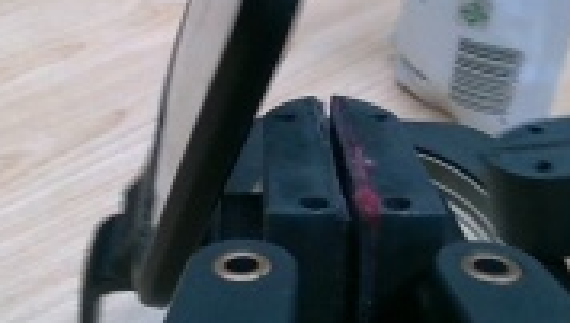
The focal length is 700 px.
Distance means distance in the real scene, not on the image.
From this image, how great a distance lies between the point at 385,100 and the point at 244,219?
0.770 feet

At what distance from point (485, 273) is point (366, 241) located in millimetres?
14

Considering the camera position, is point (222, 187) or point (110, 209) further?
point (110, 209)

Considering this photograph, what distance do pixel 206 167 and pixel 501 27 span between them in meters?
0.21

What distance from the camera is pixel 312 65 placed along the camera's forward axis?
0.34 metres

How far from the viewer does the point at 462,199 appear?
0.551 ft

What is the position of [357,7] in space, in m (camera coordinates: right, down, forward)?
(0.040, -0.085, 0.383)

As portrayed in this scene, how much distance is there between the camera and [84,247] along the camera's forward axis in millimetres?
240

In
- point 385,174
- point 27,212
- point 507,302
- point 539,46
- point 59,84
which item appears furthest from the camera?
point 59,84

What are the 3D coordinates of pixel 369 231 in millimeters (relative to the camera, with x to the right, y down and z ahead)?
(10, 8, 80)

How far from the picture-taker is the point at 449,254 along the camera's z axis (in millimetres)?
75

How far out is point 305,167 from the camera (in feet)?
0.30

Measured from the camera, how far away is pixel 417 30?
0.29 m

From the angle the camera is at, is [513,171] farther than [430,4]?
No

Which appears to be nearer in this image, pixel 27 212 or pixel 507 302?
pixel 507 302

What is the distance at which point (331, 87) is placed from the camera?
0.32 metres

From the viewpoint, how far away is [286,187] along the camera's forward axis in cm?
8.7

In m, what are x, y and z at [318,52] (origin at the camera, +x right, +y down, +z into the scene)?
(0.017, -0.055, 0.346)

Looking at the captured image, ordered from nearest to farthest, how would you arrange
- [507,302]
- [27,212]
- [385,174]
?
[507,302], [385,174], [27,212]

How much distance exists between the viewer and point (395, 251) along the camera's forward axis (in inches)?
3.15

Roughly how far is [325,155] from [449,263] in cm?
2.8

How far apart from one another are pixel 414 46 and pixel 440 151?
0.463 feet

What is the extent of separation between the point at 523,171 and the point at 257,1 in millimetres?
76
